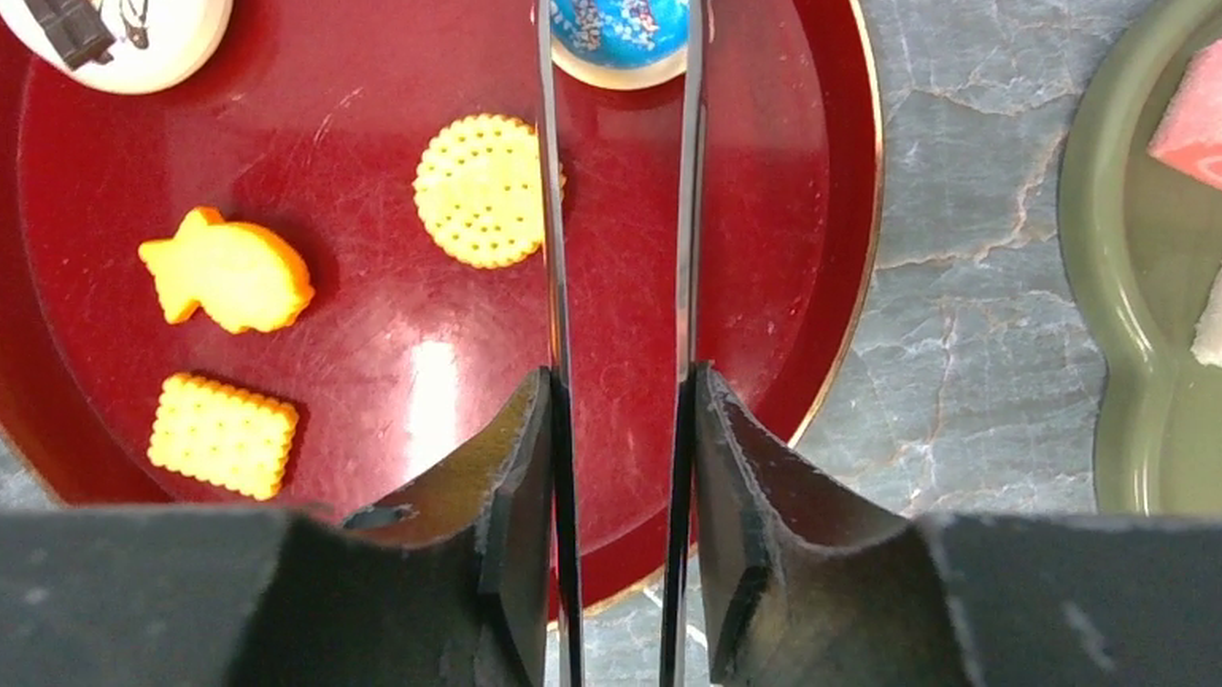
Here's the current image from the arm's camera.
The square biscuit at <223, 434> measures 3 cm across.
The longest measurement of the square biscuit at <223, 434> is around 5 cm.
Of the green stand and the blue donut, the lower depth value goes to the blue donut.
